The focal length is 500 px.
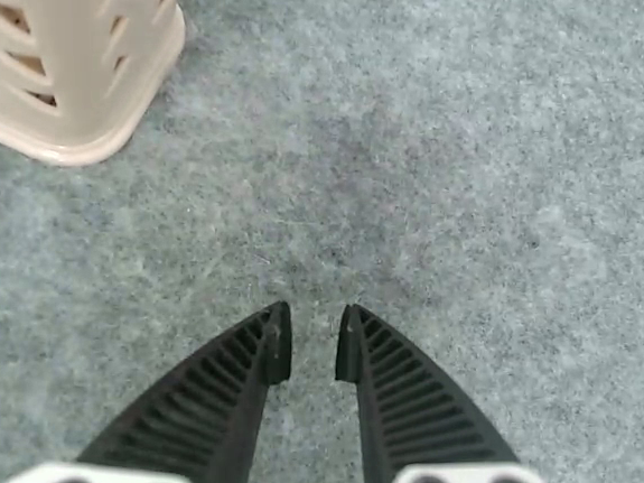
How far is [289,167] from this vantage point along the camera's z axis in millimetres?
175

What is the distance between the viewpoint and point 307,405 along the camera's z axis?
0.16 m

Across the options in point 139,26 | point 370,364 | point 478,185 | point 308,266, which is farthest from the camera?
point 478,185

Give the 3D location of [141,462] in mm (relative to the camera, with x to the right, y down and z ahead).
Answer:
(-28, 35, 81)

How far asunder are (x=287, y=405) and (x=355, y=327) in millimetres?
46

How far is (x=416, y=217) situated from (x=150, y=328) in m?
0.10

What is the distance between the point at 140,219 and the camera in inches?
6.10

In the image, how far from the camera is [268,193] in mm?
170

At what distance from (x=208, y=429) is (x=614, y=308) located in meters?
0.18

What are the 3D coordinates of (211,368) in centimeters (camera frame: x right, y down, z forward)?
(-2.3, 2.6, 10.6)

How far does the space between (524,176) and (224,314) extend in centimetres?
13.3

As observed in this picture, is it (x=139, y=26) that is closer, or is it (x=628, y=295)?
(x=139, y=26)

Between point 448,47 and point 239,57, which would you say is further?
point 448,47

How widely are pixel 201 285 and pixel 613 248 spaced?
0.554 feet

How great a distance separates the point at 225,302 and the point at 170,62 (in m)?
0.08

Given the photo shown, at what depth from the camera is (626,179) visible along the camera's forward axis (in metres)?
0.22

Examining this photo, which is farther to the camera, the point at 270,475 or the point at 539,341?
the point at 539,341

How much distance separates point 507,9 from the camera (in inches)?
9.00

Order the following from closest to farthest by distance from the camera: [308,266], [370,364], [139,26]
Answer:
[370,364] < [139,26] < [308,266]

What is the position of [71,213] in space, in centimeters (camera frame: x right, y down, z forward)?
(-7.3, -0.8, 14.9)

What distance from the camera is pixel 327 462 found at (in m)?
0.15

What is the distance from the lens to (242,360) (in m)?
0.11

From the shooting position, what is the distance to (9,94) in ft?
0.41
